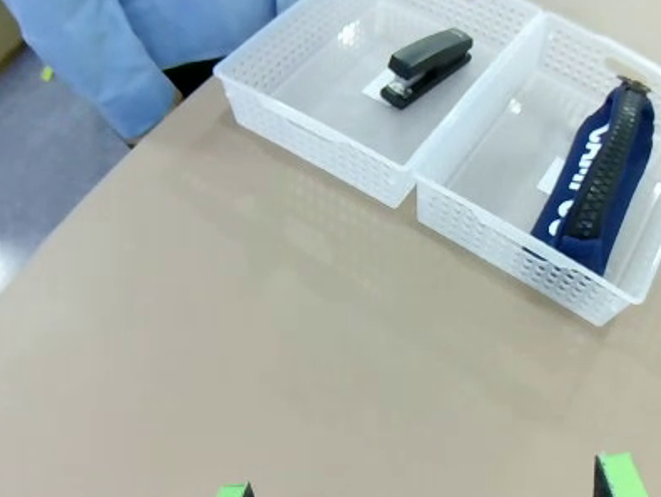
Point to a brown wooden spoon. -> This photo doesn't show any brown wooden spoon.
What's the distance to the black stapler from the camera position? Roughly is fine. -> Approximately 60 cm.
